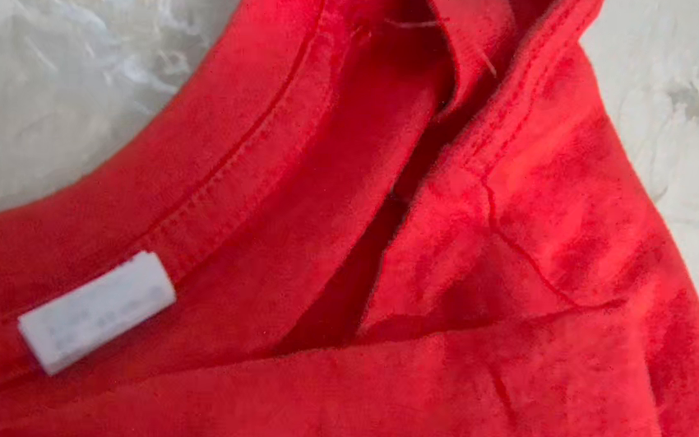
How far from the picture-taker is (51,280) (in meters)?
0.103

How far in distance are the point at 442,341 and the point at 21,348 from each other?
0.084 metres

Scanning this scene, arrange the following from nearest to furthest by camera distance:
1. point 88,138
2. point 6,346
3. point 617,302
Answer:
point 6,346
point 88,138
point 617,302

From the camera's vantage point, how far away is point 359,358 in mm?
117

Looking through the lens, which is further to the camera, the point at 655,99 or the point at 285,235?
the point at 655,99

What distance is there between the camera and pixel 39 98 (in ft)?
0.383

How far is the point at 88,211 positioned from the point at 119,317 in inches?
0.81

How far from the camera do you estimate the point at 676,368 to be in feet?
0.508

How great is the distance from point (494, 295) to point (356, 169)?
1.77 inches

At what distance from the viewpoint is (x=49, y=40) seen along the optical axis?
0.121m

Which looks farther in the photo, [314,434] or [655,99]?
[655,99]

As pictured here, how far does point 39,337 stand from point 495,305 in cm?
9.8

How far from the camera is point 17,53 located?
0.117 metres

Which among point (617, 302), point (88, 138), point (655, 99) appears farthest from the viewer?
point (655, 99)

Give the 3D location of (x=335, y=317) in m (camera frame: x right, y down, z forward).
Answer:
(-0.003, 0.022, 0.124)

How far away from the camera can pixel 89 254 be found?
0.107 m

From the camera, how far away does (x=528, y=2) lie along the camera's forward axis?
0.555 ft

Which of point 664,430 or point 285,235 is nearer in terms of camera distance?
point 285,235

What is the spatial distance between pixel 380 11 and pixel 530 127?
0.049m

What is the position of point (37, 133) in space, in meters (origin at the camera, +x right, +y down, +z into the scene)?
(-0.061, -0.014, 0.115)

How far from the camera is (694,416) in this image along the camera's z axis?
5.98 inches

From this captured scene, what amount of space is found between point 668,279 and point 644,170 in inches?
2.13

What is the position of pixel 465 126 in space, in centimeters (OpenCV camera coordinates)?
(3.0, -2.1, 14.5)
